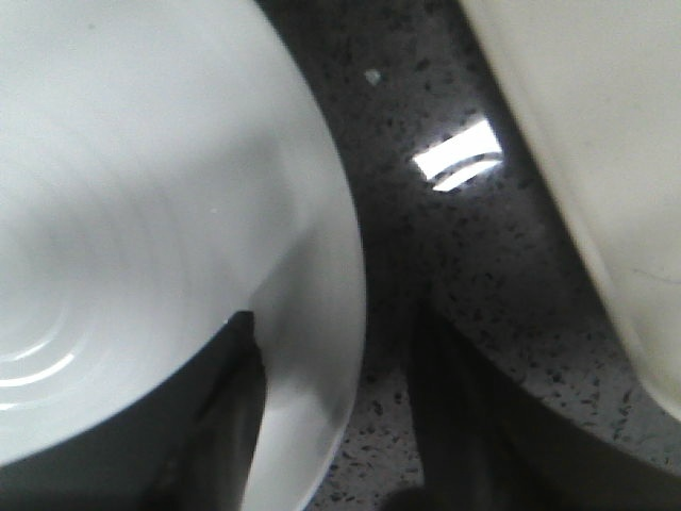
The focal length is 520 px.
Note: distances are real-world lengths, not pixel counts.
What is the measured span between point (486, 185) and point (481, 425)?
0.052 m

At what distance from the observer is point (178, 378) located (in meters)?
0.088

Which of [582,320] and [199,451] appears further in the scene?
[582,320]

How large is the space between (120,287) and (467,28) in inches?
3.65

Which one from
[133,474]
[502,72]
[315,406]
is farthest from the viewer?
[315,406]

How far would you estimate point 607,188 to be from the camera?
0.361 ft

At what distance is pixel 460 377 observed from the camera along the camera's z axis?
9.1 centimetres

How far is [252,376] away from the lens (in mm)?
105

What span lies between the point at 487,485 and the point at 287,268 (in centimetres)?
5.8

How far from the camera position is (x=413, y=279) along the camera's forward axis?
12.0 centimetres

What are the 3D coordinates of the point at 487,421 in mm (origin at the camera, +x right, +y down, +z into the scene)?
(22, 28, 79)

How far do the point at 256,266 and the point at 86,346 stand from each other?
0.044m

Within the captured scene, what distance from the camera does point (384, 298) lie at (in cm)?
12.1

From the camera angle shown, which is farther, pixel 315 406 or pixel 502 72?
pixel 315 406

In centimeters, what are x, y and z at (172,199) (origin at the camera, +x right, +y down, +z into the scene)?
(-3.6, -0.7, 11.3)

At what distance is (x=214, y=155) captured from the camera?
11.0cm

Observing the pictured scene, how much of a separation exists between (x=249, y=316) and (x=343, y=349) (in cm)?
2.4

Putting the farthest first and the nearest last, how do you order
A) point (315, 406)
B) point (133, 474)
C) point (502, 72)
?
1. point (315, 406)
2. point (502, 72)
3. point (133, 474)

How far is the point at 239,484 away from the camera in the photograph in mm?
98

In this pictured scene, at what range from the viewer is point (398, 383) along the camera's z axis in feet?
0.415

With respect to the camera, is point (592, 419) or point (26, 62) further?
point (592, 419)

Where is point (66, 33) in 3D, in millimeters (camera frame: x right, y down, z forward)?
(-55, -40, 105)

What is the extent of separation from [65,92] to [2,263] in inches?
1.62
